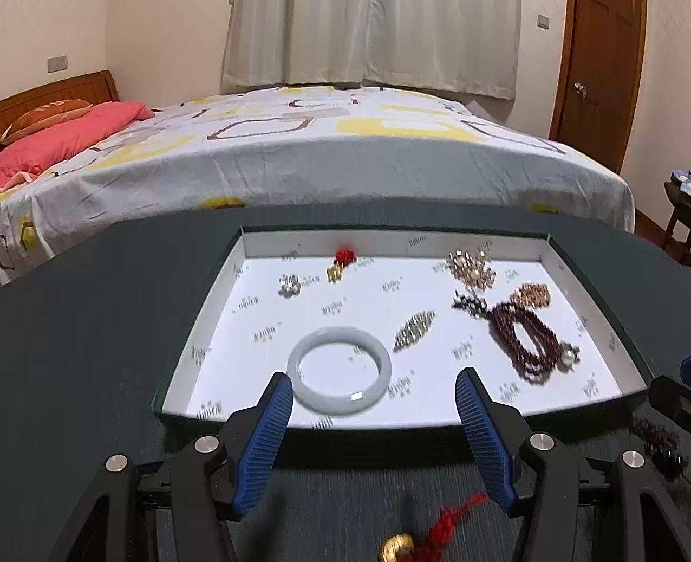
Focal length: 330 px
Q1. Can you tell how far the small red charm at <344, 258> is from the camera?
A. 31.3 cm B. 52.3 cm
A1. A

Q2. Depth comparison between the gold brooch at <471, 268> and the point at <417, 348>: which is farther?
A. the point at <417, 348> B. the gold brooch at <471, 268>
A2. B

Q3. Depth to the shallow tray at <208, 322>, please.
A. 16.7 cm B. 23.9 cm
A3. B

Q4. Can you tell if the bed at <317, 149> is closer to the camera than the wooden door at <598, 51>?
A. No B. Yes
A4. B

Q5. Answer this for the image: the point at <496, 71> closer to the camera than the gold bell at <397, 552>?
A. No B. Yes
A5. A

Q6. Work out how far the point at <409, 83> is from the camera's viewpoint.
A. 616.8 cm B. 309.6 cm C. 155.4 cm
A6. C

